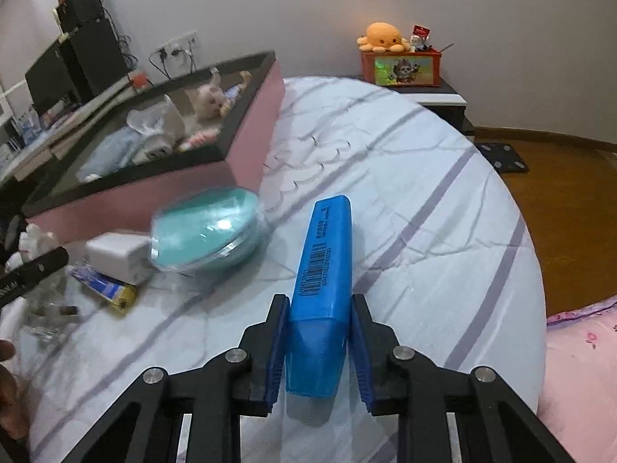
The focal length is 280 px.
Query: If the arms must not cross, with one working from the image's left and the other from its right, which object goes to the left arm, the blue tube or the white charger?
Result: The white charger
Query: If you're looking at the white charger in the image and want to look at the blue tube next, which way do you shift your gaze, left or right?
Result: Right
